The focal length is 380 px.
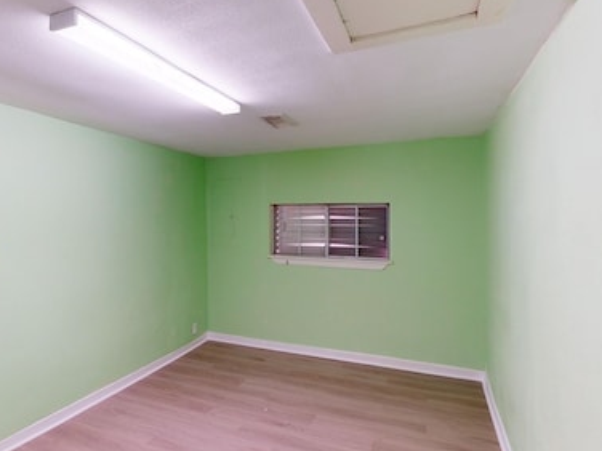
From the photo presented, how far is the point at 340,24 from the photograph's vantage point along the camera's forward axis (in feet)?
4.81

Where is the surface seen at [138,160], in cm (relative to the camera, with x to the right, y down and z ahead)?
(-161, -64, 355)

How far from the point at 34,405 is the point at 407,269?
3466mm

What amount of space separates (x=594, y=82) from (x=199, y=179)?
3.92 meters

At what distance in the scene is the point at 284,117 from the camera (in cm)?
290

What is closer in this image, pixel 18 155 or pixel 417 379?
pixel 18 155

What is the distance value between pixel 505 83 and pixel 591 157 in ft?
3.82

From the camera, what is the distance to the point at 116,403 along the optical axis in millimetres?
3056

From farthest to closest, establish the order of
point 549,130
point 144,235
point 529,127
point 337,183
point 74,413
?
1. point 337,183
2. point 144,235
3. point 74,413
4. point 529,127
5. point 549,130

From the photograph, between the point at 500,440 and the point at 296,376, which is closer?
the point at 500,440

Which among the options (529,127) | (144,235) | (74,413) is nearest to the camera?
(529,127)

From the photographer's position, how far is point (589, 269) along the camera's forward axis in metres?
1.40

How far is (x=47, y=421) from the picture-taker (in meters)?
2.59

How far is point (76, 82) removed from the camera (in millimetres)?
1923

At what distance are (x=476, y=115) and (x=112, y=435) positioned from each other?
354cm

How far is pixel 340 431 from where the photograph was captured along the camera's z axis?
2916 mm

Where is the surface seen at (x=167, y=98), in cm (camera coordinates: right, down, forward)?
(-85, -80, 228)

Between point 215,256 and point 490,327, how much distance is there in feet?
9.67

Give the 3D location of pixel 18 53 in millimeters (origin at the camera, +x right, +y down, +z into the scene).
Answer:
(-1285, -784, 1543)

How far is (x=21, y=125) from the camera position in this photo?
2.38m

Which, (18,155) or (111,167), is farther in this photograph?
(111,167)

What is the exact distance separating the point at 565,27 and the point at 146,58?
5.43 ft

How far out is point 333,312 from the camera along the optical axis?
4.35 meters
